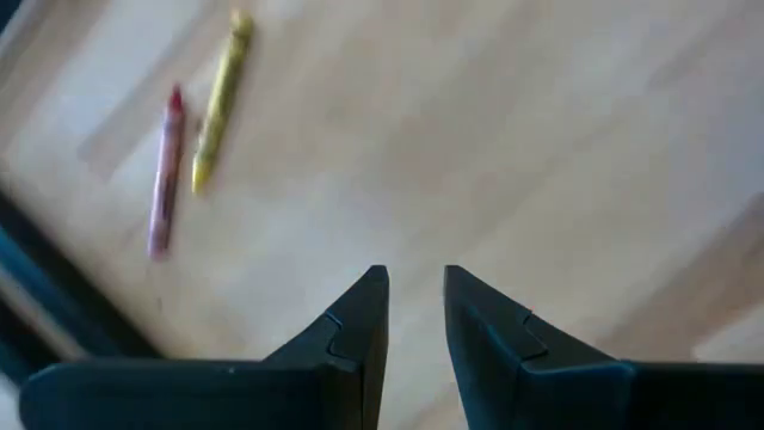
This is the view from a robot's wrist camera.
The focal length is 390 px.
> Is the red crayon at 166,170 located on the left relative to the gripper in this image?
yes
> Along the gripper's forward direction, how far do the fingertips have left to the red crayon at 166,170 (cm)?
Around 10.7cm forward.
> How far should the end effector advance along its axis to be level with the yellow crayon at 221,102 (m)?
I'd say 0.107m.
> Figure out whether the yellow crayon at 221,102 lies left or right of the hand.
Confirmed: left.
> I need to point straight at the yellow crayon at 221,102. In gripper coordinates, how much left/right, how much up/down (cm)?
Move the gripper 9.3cm left and 4.4cm up.
